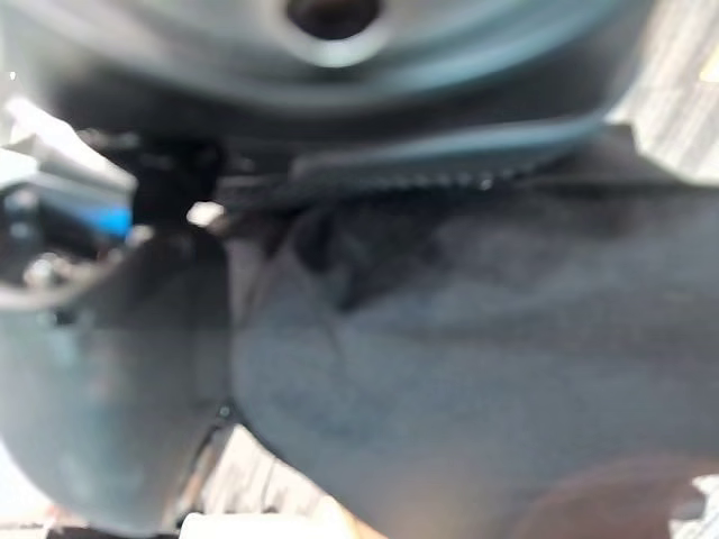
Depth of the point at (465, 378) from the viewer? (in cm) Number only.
7.6
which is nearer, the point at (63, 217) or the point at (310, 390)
point at (63, 217)
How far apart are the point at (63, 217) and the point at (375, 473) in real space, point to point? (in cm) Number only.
8.0
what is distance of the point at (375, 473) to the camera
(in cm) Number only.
8.0
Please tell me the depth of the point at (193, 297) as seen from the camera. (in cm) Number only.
6.9
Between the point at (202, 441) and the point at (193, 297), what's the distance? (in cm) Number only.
3.5
